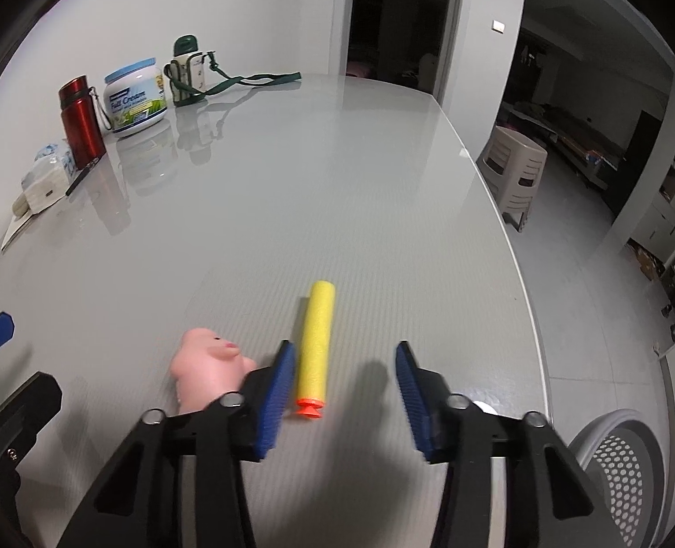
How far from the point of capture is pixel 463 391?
4.64 inches

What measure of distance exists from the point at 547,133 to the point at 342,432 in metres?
5.105

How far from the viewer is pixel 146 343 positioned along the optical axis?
0.123 m

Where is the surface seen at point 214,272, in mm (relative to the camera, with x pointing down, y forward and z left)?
(-2, 160, 78)

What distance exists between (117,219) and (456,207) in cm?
32.7

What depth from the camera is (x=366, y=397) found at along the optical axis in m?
0.116

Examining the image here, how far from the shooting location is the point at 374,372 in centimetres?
12.4

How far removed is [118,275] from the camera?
0.503ft

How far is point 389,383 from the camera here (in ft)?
0.397

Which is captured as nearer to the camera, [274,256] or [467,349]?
[467,349]

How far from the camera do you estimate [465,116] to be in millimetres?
1620

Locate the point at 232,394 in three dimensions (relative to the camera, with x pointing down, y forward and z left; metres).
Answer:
(0.038, 0.076, 0.034)

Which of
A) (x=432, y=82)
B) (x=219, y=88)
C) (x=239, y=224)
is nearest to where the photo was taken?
(x=239, y=224)

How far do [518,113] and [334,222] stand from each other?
5.071 m

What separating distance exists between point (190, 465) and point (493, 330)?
180mm

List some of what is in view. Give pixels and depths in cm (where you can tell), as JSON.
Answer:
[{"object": "pink rubber pig toy", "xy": [206, 368], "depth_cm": 8.6}, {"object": "white perforated bin", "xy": [625, 467]}, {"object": "glossy grey table", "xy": [342, 185], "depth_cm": 23.3}]

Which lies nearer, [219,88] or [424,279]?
[424,279]

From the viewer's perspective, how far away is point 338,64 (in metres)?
1.574
